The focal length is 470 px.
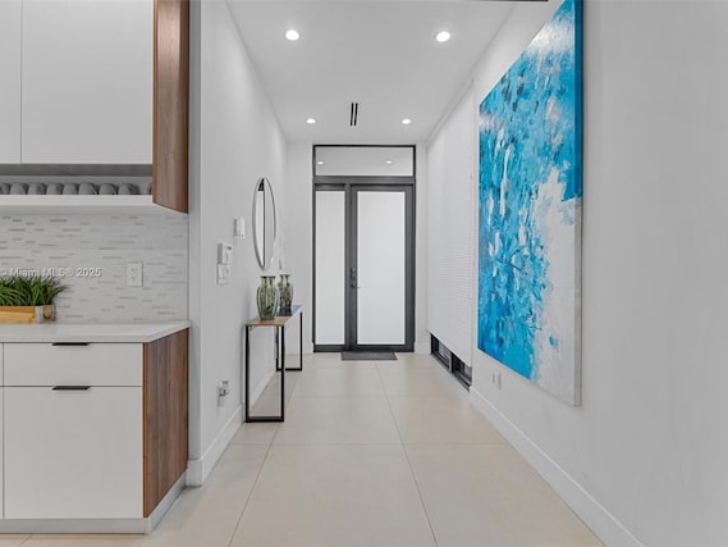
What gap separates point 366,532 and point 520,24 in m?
2.96

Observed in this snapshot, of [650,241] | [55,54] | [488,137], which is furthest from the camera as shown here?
[488,137]

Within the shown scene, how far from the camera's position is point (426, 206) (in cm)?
624

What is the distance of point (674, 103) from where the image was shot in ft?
5.29

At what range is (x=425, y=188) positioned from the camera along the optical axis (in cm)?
624

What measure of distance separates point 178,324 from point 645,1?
2405mm

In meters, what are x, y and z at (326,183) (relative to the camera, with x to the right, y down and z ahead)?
(-0.50, -1.20, 6.29)

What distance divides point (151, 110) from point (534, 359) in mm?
2307

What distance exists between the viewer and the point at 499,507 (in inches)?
89.0

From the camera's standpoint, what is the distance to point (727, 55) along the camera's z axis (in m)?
1.41

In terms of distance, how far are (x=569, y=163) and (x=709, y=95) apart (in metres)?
0.77

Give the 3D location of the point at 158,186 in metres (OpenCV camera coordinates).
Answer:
(-0.94, -0.40, 2.10)

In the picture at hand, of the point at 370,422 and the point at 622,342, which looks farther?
the point at 370,422

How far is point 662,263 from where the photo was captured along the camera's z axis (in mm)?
1667

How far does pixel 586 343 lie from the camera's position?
2.15 meters

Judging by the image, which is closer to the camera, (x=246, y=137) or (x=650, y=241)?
(x=650, y=241)

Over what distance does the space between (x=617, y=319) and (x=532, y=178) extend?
1014 mm

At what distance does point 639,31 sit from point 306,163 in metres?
4.76

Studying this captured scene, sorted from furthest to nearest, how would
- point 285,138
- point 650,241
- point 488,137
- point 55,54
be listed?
point 285,138
point 488,137
point 55,54
point 650,241

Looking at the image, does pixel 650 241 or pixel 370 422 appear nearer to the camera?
pixel 650 241

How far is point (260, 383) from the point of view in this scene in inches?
167

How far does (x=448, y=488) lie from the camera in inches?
96.2

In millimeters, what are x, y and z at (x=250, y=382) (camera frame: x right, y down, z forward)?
(-896, 854, 3656)
